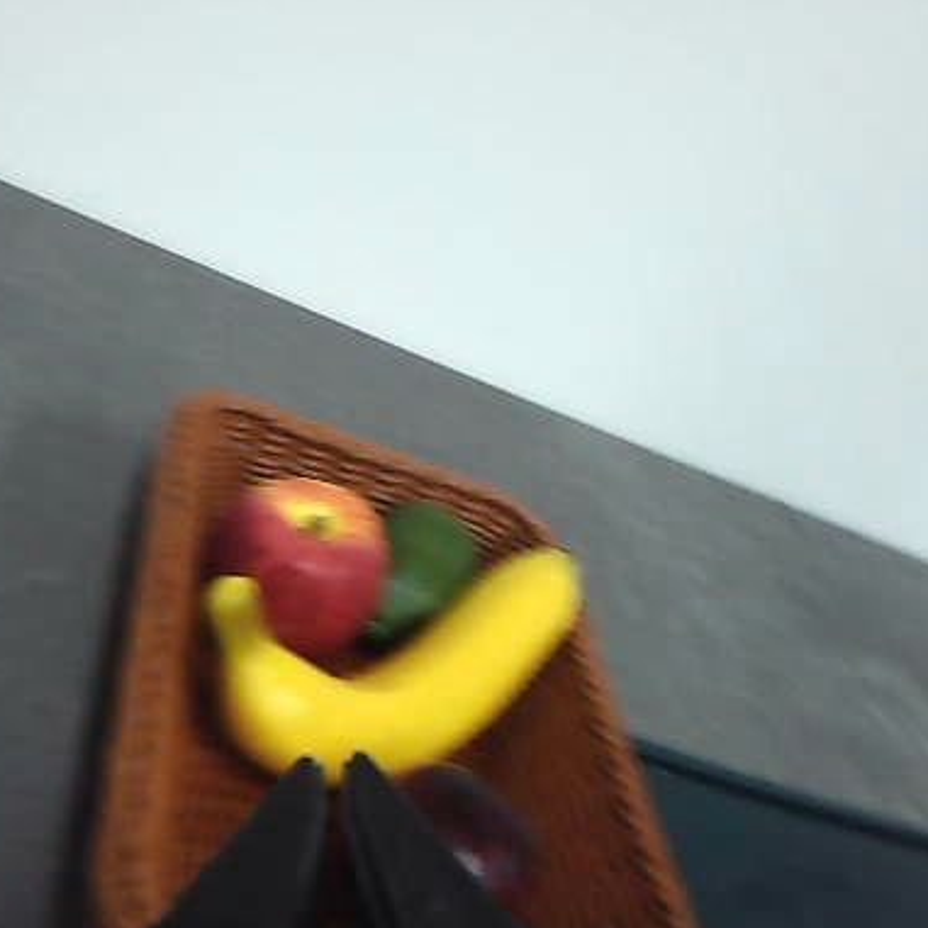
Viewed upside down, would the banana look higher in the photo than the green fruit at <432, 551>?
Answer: yes
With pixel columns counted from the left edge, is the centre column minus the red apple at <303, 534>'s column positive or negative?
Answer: positive
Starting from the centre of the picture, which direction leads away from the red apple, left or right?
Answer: right
